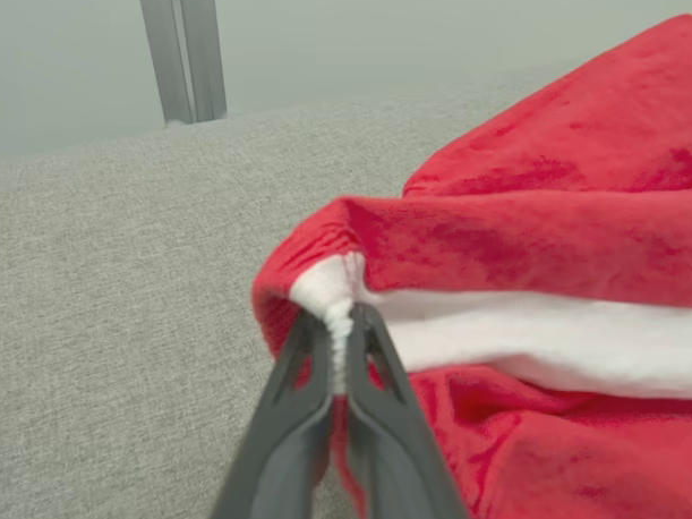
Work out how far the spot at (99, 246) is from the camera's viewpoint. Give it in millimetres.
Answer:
Roughly 239 mm
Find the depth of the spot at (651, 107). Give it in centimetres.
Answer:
Roughly 19.5 cm
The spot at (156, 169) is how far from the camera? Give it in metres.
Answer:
Roughly 0.304 m
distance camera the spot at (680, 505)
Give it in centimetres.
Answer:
Roughly 12.5 cm
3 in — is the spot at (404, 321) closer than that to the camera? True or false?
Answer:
False
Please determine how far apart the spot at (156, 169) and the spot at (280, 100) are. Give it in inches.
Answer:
Roughly 17.3 in
